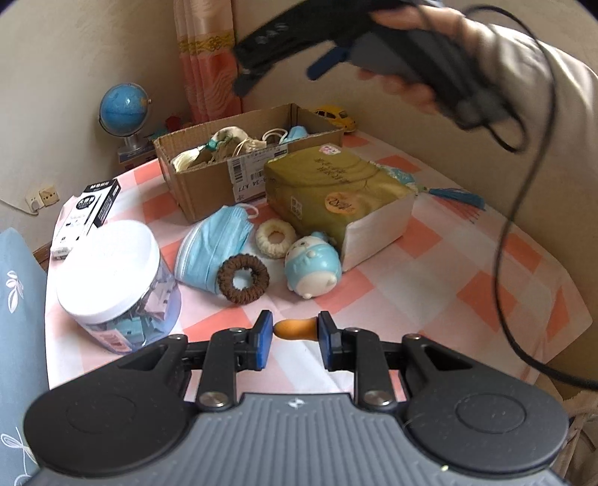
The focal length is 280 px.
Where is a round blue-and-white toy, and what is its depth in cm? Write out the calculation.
Position in the image: (313, 267)
Edge pixels: (303, 237), (320, 295)
Size in the image = √((320 − 303)² + (295 − 237)²) = 60 px
Physical size ≈ 4.9 cm
Distance = focal length × physical size ÷ size in the image = 280 × 4.9 ÷ 60 = 22.9 cm
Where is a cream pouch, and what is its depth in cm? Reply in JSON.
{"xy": [224, 144], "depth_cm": 34.9}
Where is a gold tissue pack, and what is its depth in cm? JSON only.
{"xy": [329, 187], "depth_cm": 24.8}
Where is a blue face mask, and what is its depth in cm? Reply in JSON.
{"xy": [215, 245], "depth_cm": 24.2}
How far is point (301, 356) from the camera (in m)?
0.201
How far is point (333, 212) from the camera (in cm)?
22.6
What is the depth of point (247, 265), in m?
0.240
